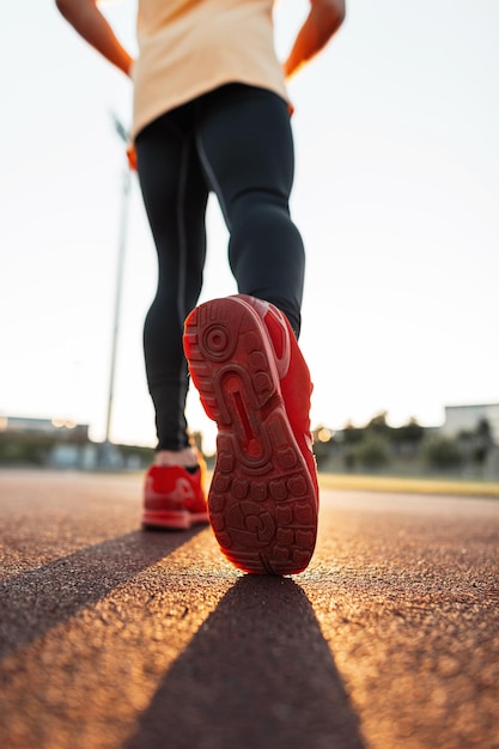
Okay, the black legging seen at (250, 209) versus the point at (232, 322): which one's closer to the camera? Answer: the point at (232, 322)
Depth of the point at (215, 158) from the viewer? Answer: 187 cm
how far the point at (183, 267) from the black legging seen at (250, 209) Answer: 46 cm
camera to the point at (183, 267) distance pls Answer: 220 cm
Camera-to-point at (225, 366) range? Answer: 148 cm
